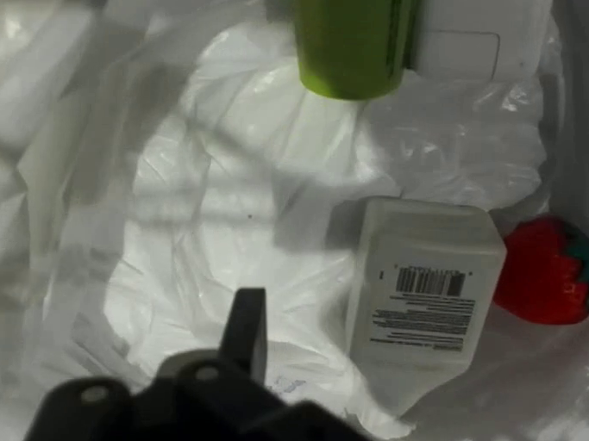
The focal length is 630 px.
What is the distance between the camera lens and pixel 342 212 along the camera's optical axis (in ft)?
0.892

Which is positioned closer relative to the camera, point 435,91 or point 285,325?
point 435,91

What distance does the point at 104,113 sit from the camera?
0.806 ft

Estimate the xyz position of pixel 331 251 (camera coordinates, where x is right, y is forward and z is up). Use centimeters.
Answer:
(1.7, 28.0, -1.4)

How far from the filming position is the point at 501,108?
247 millimetres

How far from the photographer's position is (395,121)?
25.3cm

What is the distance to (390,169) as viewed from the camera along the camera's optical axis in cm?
26.2

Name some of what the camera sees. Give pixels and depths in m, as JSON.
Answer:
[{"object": "white barcoded bottle", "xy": [422, 290], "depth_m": 0.254}]

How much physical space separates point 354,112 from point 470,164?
0.054 m

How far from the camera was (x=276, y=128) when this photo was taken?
25.4cm

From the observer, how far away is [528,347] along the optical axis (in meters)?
0.283

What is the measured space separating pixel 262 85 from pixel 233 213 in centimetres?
5.8

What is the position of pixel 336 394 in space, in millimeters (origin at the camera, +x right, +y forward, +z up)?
(21, 309, -85)

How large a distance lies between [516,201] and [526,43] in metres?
0.078

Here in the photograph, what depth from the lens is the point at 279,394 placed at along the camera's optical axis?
12.29 inches

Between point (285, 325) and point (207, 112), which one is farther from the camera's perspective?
point (285, 325)

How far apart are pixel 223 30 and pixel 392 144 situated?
0.080 metres

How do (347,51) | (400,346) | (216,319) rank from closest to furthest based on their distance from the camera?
1. (347,51)
2. (400,346)
3. (216,319)
